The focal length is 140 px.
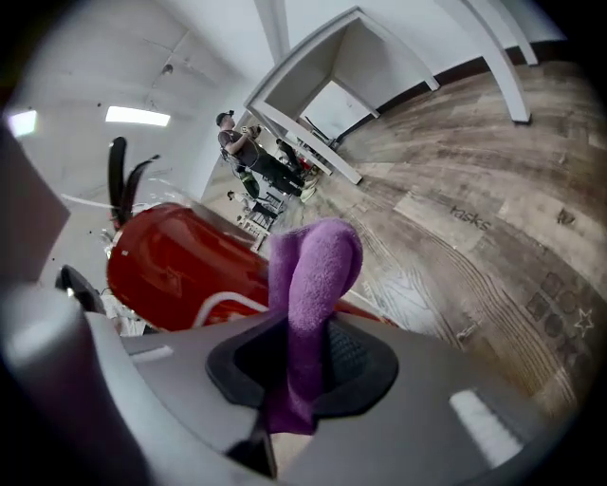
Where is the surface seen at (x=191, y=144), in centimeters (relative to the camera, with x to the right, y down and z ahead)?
(-293.2, -237.6, 263.3)

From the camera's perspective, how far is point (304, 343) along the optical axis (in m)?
0.083

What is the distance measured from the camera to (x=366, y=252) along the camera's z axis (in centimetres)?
41.5

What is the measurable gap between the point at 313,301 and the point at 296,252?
37mm

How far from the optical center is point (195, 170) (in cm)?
297.6

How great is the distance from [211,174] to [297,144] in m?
2.988

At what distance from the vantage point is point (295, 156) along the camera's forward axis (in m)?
3.205

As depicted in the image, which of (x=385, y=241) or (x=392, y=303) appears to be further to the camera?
(x=385, y=241)

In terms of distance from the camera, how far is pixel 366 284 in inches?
13.82

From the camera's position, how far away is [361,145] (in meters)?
1.142

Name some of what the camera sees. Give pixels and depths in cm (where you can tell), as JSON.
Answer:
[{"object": "cloth", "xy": [308, 276], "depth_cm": 9.0}, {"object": "red cylinder", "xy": [180, 270]}]

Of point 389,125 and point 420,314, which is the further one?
point 389,125

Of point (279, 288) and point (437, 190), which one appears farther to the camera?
point (437, 190)

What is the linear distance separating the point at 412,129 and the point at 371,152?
0.347 m

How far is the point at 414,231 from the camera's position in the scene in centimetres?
30.0

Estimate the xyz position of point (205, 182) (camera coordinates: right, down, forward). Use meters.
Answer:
(-2.671, -1.472, 3.152)

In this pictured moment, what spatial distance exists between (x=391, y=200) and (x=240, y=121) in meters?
3.795

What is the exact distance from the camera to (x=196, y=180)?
10.220 feet
